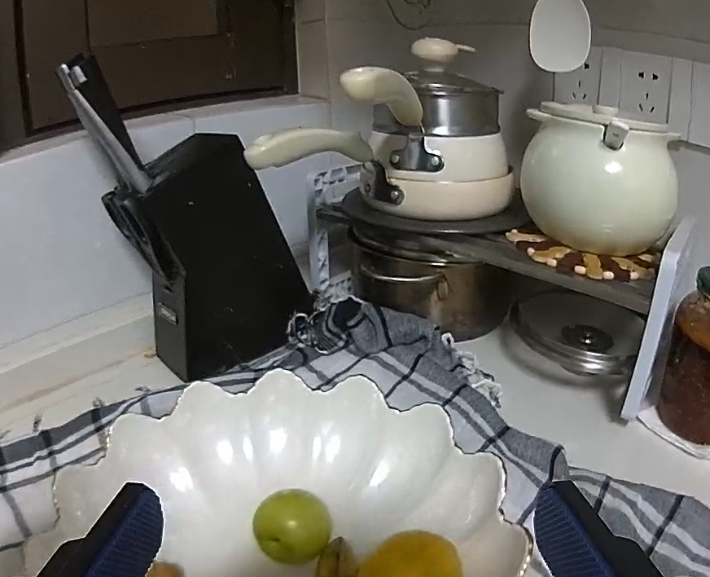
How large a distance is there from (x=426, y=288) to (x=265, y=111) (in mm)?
287

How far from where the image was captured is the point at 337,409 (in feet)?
1.176

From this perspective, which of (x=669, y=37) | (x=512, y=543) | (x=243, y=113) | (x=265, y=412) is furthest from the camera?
(x=243, y=113)

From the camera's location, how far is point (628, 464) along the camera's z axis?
35.9 cm

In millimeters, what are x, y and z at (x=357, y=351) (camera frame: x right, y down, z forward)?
(3, 65, 513)

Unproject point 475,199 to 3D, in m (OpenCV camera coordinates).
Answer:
(0.121, -0.091, 0.493)

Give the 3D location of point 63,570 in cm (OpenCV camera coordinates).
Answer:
(-5.2, 4.8, 6.7)

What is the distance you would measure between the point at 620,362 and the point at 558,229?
0.440 ft

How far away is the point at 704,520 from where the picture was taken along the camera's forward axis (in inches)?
10.75

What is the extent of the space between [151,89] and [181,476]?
0.440 metres

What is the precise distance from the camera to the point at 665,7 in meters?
0.396

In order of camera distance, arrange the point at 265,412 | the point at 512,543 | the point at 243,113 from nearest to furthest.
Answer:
the point at 512,543 < the point at 265,412 < the point at 243,113

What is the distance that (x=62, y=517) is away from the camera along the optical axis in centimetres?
24.7

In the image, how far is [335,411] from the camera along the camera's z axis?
0.358 meters

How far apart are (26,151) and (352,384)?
0.395 meters

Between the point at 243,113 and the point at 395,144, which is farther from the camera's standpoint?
the point at 243,113

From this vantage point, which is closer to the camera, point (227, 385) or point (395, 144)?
point (227, 385)

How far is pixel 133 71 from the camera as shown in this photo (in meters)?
0.509

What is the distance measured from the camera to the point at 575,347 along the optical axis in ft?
1.396

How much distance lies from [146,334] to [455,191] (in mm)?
368

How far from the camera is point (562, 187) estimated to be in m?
0.416

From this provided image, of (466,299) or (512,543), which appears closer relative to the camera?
(512,543)

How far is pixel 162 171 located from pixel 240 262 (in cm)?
11.6
